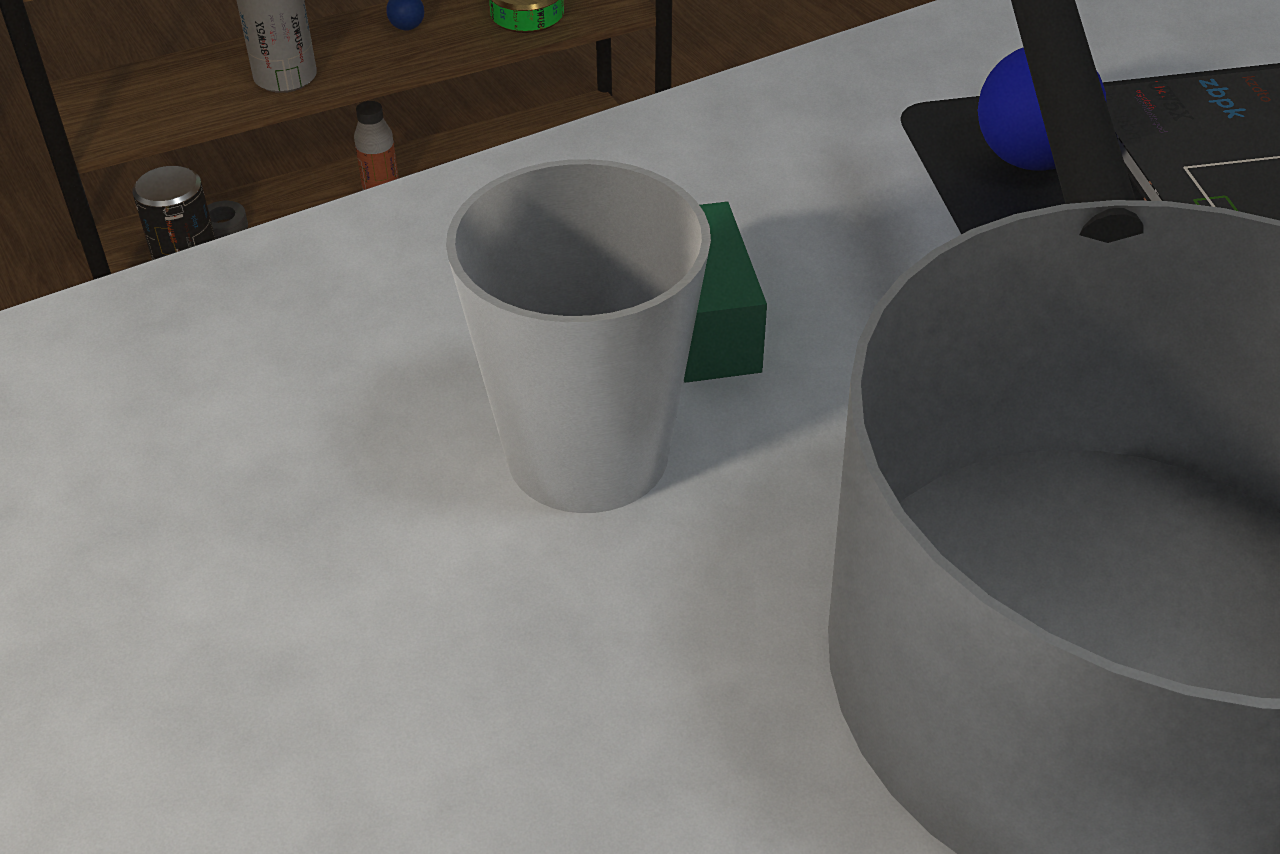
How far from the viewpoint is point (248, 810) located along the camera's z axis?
0.468 metres

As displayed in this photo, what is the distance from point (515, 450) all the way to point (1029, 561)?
0.186 m

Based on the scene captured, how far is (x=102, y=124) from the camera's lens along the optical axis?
1.600 meters

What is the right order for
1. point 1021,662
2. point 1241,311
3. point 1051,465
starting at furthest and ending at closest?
point 1051,465, point 1241,311, point 1021,662

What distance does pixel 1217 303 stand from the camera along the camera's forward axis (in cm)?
51.2

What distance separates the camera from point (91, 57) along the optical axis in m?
2.083

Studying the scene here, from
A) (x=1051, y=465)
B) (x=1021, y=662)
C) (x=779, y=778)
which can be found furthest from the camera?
(x=1051, y=465)

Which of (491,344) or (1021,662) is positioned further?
(491,344)

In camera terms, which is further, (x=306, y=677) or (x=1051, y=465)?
(x=1051, y=465)

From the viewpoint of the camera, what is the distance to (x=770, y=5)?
7.127 ft

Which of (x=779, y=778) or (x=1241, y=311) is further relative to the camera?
(x=1241, y=311)

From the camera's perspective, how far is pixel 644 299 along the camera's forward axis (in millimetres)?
557

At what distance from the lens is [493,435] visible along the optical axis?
584 millimetres

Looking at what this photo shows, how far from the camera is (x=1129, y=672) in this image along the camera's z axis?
1.188 ft

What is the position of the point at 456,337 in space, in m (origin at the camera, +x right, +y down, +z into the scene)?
(-0.076, -0.037, 0.624)

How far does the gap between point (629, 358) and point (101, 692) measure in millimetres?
206

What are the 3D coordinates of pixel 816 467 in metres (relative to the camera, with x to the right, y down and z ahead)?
(0.067, 0.015, 0.571)

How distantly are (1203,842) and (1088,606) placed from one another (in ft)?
0.413

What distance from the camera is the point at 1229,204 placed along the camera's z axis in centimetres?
66.7

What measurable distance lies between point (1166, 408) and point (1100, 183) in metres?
0.096

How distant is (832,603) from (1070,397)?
12.9 cm

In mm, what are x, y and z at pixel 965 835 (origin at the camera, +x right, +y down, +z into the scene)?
(96, 120, 446)

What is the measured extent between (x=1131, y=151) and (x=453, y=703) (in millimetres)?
412
